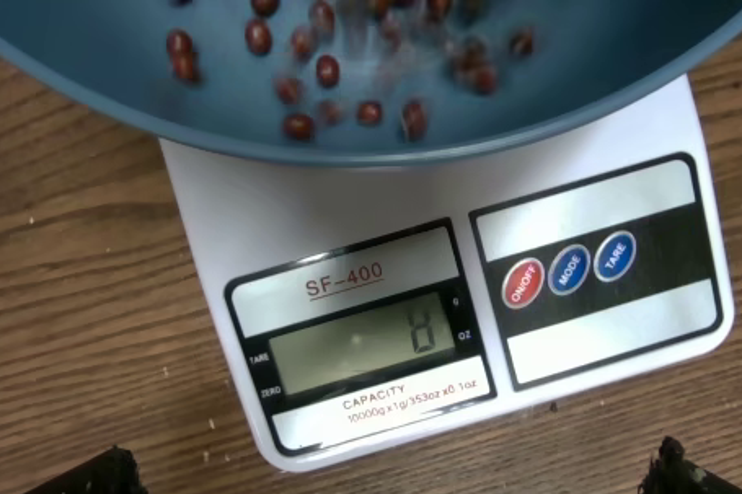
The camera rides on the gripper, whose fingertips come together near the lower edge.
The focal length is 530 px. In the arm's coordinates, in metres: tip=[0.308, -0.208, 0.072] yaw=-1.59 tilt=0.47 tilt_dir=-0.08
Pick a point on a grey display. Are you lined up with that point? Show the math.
Grey display: at (333, 351)
Where the gripper would land: (393, 409)
Offset right in the picture ≈ -0.017 m
Offset up in the picture ≈ 0.018 m
Picture right, in the arm's axes = (cos(yaw), sin(yaw)) = (cos(-1.59), sin(-1.59)) = (-0.019, -1.000)
Picture up, in the arm's axes = (-sin(yaw), cos(yaw)) = (1.000, -0.019)
Move = offset right · picture right + offset up · picture up = -0.017 · (-0.019, -1.000) + 0.018 · (1.000, -0.019) = (0.018, 0.017) m
Target = tip + move = (0.308, -0.208) + (0.018, 0.017) = (0.326, -0.191) m
Distance to move = √(0.018² + 0.017²) = 0.025 m
Lined up (within 0.02 m)? 0.025 ≥ 0.02, so no
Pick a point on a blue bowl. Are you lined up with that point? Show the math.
Blue bowl: at (26, 26)
Where the gripper would land: (393, 409)
Offset right in the picture ≈ -0.059 m
Offset up in the picture ≈ 0.075 m
Picture right, in the arm's axes = (cos(yaw), sin(yaw)) = (cos(-1.59), sin(-1.59)) = (-0.019, -1.000)
Picture up, in the arm's axes = (-sin(yaw), cos(yaw)) = (1.000, -0.019)
Move = offset right · picture right + offset up · picture up = -0.059 · (-0.019, -1.000) + 0.075 · (1.000, -0.019) = (0.076, 0.058) m
Target = tip + move = (0.308, -0.208) + (0.076, 0.058) = (0.384, -0.150) m
Distance to move = √(0.076² + 0.058²) = 0.096 m
Lined up (within 0.02 m)? 0.096 ≥ 0.02, so no
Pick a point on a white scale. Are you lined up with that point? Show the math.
White scale: at (450, 292)
Where the gripper would land: (393, 409)
Offset right in the picture ≈ 0.016 m
Offset up in the picture ≈ 0.035 m
Picture right, in the arm's axes = (cos(yaw), sin(yaw)) = (cos(-1.59), sin(-1.59)) = (-0.019, -1.000)
Picture up, in the arm's axes = (-sin(yaw), cos(yaw)) = (1.000, -0.019)
Move = offset right · picture right + offset up · picture up = 0.016 · (-0.019, -1.000) + 0.035 · (1.000, -0.019) = (0.035, -0.017) m
Target = tip + move = (0.308, -0.208) + (0.035, -0.017) = (0.343, -0.225) m
Distance to move = √(0.035² + (-0.017)²) = 0.039 m
Lined up (within 0.02 m)? 0.039 ≥ 0.02, so no
